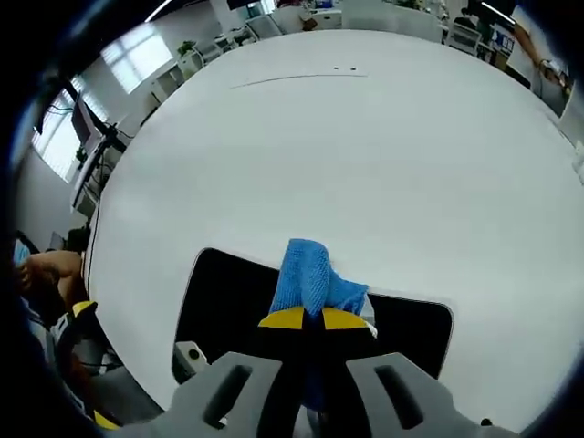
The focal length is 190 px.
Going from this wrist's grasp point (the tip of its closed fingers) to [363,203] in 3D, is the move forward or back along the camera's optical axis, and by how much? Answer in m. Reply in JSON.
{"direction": "forward", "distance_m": 0.024}

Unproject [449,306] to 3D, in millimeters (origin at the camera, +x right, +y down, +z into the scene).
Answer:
(113, 64, 104)

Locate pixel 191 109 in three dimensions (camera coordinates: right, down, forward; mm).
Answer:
(-247, -251, 322)

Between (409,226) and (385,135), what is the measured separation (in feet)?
0.341

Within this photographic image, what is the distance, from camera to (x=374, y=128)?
183 mm

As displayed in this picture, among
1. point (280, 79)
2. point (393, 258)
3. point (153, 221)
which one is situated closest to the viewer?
point (393, 258)

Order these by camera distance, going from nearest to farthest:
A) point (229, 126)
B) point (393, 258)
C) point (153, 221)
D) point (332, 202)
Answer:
point (393, 258), point (332, 202), point (153, 221), point (229, 126)

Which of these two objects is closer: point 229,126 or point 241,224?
point 241,224

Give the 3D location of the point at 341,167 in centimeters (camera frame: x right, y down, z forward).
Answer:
(3.7, -5.1, 17.0)

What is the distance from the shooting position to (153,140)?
0.314 m

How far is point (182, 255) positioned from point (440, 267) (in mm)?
236

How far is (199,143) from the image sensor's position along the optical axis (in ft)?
0.786

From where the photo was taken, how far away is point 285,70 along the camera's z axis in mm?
304

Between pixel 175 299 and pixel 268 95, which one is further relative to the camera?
pixel 268 95

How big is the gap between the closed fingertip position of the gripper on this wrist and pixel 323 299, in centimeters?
2.8

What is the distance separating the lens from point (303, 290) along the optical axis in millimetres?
106

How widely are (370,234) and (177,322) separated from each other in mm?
197

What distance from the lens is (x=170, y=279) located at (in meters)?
0.160

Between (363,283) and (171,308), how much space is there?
0.602 ft

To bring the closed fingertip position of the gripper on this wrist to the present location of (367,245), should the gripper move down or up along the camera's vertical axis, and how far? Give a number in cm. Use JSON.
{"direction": "up", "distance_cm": 3.8}

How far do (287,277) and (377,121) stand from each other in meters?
0.191

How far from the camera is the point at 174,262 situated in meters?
0.167

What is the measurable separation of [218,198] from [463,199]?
244 millimetres

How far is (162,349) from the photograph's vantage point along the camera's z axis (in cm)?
13.0

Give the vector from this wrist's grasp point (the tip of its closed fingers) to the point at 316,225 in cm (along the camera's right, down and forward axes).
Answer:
(0.0, -5.3, 2.5)

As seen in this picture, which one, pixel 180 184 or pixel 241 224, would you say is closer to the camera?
pixel 241 224

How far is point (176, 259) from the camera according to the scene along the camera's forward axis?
16.8 centimetres
